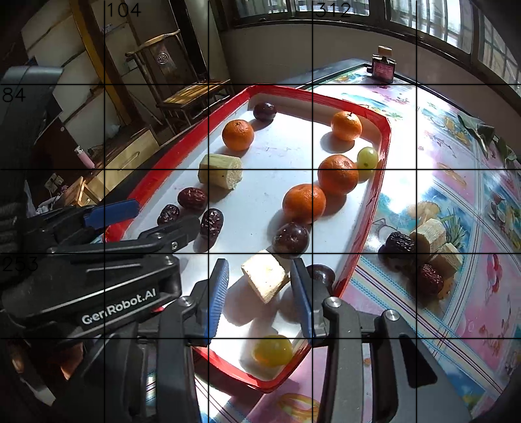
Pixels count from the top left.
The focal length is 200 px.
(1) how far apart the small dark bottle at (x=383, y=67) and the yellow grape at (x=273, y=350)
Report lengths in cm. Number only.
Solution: 53.7
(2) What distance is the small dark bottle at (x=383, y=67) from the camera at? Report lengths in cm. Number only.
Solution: 29.4
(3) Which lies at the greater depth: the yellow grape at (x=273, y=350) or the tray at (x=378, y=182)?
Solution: tray
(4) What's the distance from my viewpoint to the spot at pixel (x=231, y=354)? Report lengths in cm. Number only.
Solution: 11.7
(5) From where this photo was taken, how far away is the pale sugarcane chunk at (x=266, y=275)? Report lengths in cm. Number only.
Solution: 11.8
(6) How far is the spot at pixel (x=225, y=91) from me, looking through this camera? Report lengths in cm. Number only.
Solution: 122.7
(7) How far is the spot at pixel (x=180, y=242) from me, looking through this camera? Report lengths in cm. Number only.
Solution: 11.2
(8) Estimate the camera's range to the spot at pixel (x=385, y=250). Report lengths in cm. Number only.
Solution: 13.8
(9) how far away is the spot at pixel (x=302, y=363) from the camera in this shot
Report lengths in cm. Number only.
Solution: 10.8
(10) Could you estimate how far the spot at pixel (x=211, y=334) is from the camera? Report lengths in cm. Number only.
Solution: 6.7
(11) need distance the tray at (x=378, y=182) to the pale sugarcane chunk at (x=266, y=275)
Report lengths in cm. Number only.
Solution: 12.2
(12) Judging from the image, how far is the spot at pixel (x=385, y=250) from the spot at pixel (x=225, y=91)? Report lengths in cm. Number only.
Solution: 145.8
